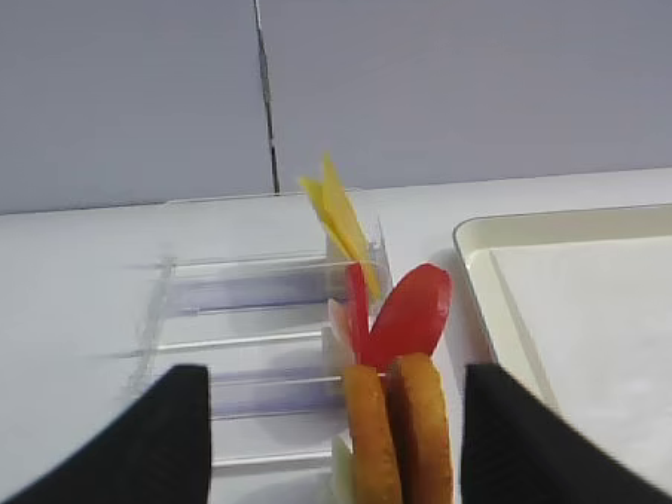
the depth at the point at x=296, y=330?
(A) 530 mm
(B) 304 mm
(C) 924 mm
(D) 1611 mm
A
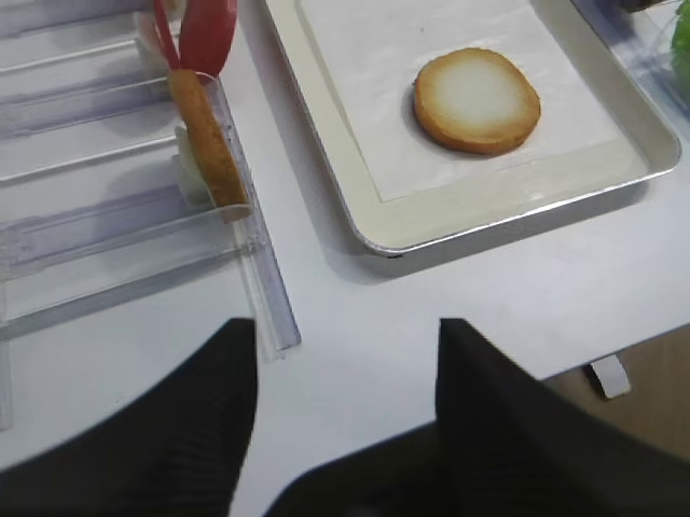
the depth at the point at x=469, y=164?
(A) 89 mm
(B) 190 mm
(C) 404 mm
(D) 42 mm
C
